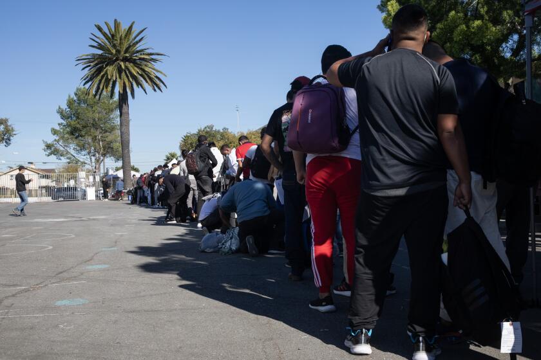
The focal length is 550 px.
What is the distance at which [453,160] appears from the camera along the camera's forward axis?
3.12 metres

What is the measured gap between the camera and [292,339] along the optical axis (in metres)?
3.71

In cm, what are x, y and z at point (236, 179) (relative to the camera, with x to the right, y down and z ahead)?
(-67, -1, 1070)

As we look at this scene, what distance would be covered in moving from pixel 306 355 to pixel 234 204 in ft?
15.1

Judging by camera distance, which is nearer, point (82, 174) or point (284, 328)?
point (284, 328)

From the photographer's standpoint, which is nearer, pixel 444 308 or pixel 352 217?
pixel 444 308

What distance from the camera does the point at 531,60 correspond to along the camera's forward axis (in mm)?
4871

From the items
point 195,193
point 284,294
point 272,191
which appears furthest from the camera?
point 195,193

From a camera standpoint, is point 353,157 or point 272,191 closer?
point 353,157

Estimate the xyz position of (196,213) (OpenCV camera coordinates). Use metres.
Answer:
(-1.84, 0.84, 13.77)

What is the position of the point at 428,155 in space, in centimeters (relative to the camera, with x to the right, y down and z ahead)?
(91, -14, 316)

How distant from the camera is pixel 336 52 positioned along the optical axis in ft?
14.7

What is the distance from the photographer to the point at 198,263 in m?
7.15

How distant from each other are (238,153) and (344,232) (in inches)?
276

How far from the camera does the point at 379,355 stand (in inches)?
132

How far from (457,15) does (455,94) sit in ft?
57.4

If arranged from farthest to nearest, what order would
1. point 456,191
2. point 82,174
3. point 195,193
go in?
1. point 82,174
2. point 195,193
3. point 456,191

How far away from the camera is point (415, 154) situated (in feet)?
10.4

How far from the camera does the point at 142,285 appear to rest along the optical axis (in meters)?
5.74

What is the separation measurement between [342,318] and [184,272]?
2704 millimetres

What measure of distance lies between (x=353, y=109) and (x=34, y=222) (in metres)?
13.8

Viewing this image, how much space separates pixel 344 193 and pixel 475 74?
50.8 inches

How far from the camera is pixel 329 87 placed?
13.8 feet
